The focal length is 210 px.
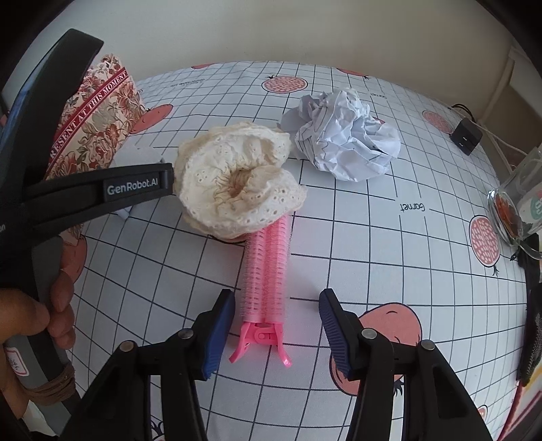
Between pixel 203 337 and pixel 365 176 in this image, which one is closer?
pixel 203 337

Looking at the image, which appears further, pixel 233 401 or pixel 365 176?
pixel 365 176

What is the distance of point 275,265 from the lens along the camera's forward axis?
0.11 m

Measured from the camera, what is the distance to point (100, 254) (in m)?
0.14

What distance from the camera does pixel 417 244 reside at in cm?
14.0

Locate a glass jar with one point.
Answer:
[515, 210]

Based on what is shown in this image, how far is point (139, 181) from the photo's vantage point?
0.08 metres

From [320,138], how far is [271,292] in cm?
9.9

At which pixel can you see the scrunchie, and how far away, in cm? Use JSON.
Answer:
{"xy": [237, 183], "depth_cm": 12.5}

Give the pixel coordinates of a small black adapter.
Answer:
(466,136)

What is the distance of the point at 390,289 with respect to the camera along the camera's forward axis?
5.02 inches

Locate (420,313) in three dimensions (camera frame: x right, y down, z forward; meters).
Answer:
(0.108, 0.055, 0.118)

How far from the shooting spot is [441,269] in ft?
0.43

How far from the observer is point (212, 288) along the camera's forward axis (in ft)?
0.43

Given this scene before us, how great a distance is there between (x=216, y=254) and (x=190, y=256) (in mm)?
20

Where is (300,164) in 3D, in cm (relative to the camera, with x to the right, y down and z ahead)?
(2.4, -6.5, 17.2)

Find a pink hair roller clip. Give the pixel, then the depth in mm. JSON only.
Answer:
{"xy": [268, 271], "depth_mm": 112}

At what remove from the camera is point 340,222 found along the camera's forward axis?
0.15 metres

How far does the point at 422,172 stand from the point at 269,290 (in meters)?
0.20

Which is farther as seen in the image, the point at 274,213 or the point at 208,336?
the point at 274,213

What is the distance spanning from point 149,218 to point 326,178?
0.15m
